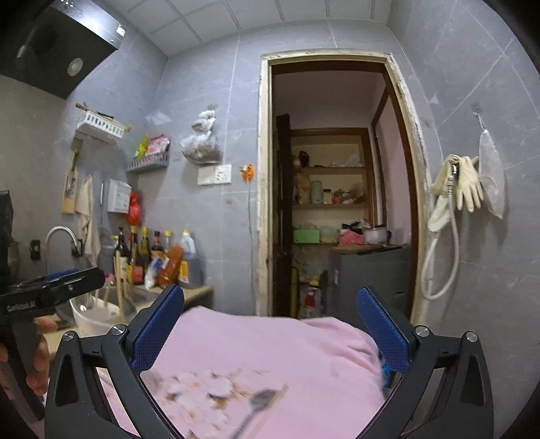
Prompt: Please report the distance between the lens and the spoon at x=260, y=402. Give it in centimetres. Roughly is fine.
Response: About 22 cm.

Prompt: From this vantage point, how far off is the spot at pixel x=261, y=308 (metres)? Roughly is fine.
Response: About 0.86 m.

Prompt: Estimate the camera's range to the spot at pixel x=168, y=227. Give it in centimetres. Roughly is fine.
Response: About 97 cm from the camera.

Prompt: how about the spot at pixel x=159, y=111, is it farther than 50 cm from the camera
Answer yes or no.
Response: yes

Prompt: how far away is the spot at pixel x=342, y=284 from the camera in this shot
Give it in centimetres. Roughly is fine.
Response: The camera is 110 cm from the spot at pixel x=342, y=284.

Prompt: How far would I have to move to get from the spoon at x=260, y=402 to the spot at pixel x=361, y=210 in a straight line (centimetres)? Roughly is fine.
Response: About 211 cm apart.

